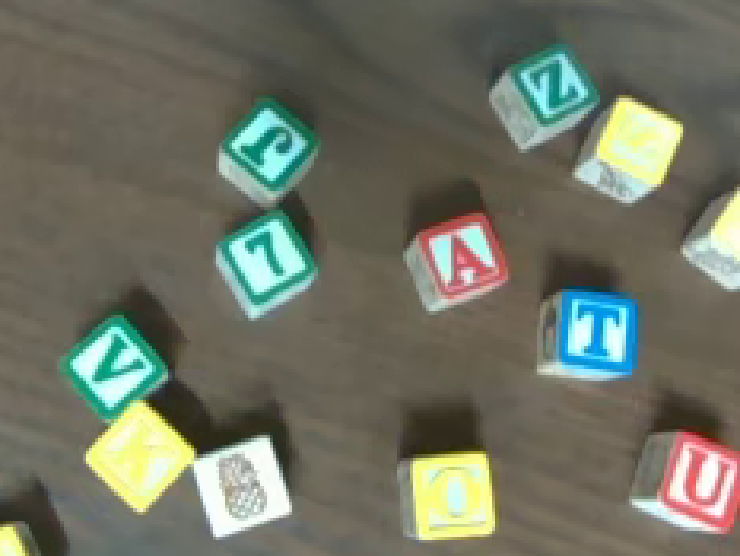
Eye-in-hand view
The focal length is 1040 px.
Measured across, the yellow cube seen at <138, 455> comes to 0.031 m.
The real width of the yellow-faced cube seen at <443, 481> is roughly 0.034 m.
